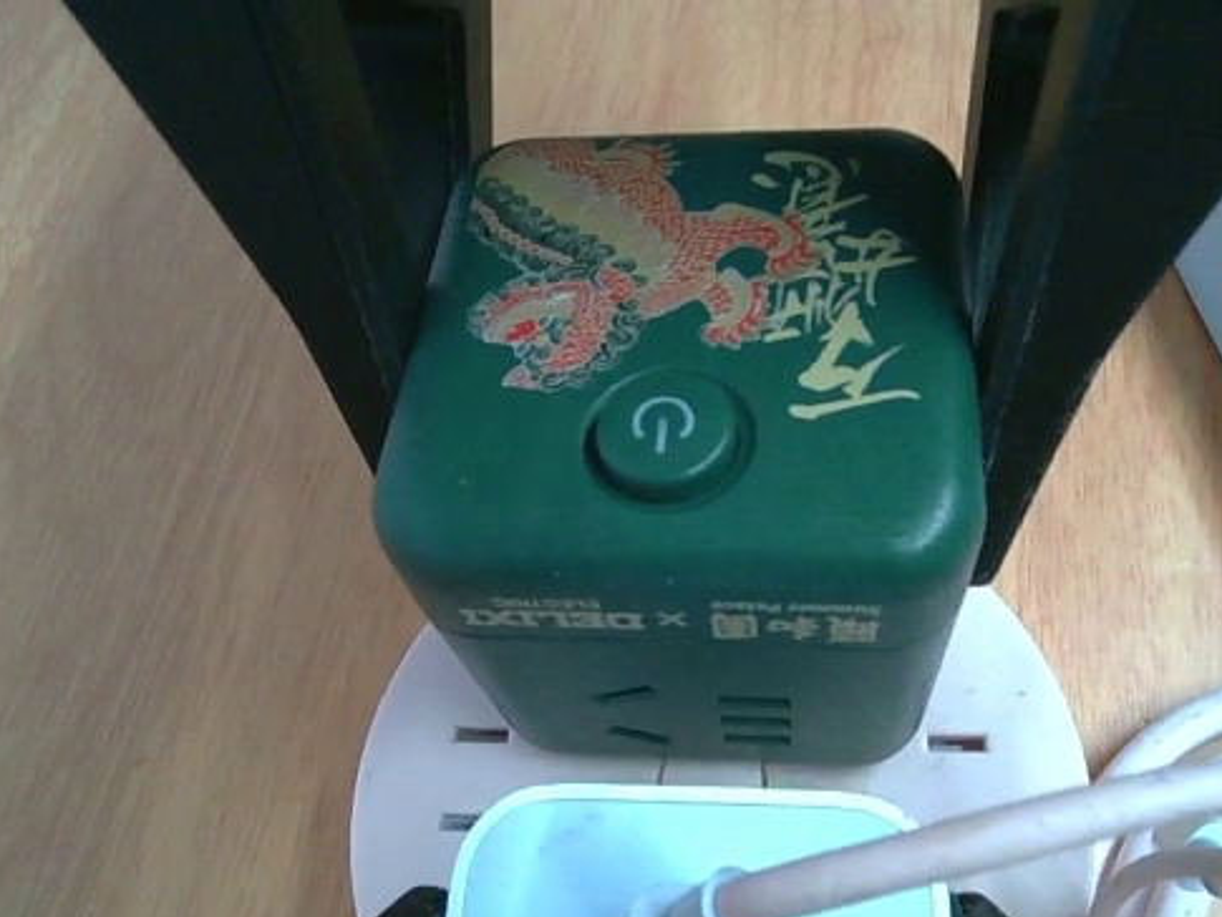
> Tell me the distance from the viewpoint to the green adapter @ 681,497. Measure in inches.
3.4 inches
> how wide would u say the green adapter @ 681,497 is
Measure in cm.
5.4 centimetres
